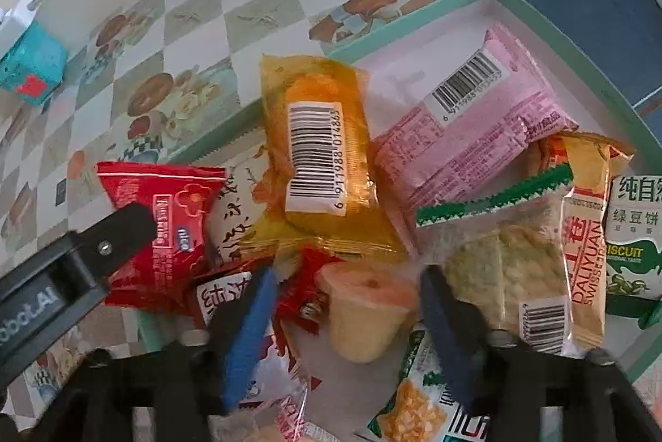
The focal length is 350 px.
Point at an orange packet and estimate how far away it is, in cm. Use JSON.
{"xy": [323, 198], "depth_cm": 13.7}
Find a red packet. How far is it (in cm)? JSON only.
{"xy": [179, 195], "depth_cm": 16.2}
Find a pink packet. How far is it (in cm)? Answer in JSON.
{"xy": [471, 126], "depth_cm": 13.2}
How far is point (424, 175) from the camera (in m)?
0.14
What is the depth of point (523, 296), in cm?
10.3
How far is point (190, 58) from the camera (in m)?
0.26
